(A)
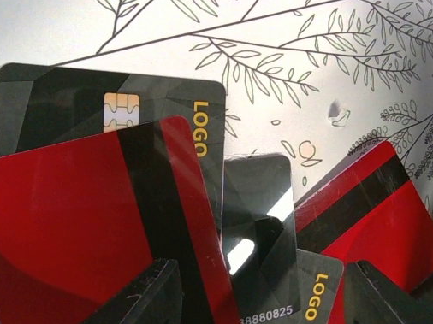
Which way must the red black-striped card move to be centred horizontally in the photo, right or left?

right

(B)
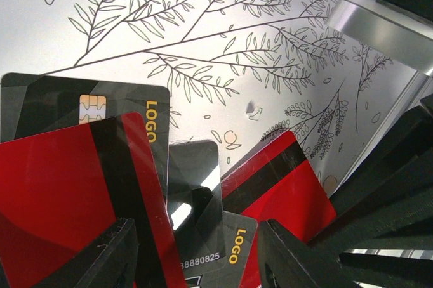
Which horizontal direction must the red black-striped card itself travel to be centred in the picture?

right

